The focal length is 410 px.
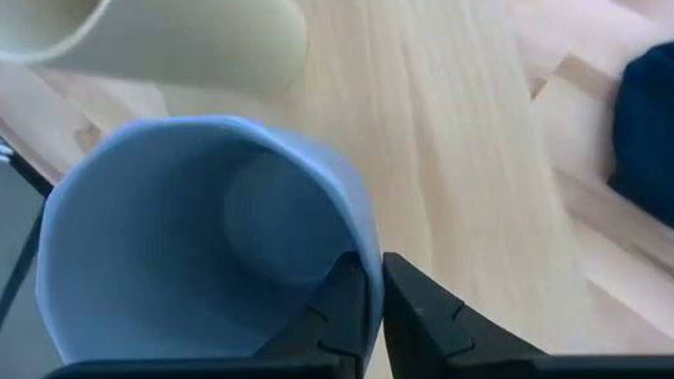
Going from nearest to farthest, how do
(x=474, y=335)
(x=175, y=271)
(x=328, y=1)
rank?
(x=474, y=335), (x=175, y=271), (x=328, y=1)

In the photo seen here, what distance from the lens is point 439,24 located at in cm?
20.1

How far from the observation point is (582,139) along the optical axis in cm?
31.2

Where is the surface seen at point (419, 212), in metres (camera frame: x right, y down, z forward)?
(0.042, 0.012, 0.210)

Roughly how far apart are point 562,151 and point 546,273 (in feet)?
0.532

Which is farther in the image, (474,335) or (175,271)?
(175,271)

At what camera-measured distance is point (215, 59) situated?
15.9 centimetres

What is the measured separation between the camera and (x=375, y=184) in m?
0.217

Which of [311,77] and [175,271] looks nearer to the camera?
[175,271]

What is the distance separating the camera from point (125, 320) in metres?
0.113

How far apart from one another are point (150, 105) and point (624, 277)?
0.468m

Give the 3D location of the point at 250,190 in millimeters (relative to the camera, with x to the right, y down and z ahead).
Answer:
(-33, 1, 157)

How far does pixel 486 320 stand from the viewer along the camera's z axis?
0.230ft

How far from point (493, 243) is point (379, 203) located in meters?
0.060

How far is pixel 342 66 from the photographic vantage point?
219mm

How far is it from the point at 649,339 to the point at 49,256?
38.5cm

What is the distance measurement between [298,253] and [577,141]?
262 mm

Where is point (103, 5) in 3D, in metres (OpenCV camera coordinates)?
(-0.058, -0.046, 0.104)

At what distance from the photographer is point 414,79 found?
8.15 inches

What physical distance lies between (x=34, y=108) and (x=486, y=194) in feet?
1.753

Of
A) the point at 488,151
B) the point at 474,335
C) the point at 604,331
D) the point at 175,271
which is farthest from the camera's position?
the point at 604,331

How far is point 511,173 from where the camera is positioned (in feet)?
0.639

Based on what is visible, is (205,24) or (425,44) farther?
(425,44)
